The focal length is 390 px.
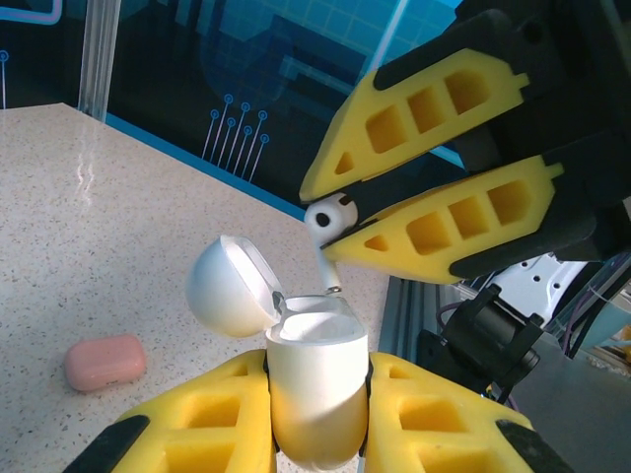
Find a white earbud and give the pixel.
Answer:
(330, 218)

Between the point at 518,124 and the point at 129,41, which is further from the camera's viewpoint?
the point at 129,41

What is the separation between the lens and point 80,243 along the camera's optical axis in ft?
1.458

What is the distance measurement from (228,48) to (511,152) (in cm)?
66.8

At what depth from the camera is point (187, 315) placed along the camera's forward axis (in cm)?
41.8

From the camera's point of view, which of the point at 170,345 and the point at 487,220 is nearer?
the point at 487,220

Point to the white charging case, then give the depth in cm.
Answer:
(315, 394), 7.0 cm

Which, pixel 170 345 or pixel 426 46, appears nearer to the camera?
pixel 426 46

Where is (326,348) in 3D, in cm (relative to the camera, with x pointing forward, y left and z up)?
(7.0, -0.2, -2.0)

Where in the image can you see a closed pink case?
(103,362)

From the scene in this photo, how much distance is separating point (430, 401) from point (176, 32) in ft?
2.614

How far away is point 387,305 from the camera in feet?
1.933

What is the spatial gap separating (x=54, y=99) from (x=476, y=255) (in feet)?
2.794

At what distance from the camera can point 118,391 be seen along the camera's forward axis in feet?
1.051

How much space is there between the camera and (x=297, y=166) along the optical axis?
0.740 m

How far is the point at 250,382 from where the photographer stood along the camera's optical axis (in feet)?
0.240

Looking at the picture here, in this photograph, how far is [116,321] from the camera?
0.378 meters

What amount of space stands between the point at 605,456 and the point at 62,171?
83.1 cm

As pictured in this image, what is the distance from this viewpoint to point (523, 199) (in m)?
0.104

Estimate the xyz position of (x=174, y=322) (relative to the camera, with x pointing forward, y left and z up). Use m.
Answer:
(0.403, 0.149, -0.092)
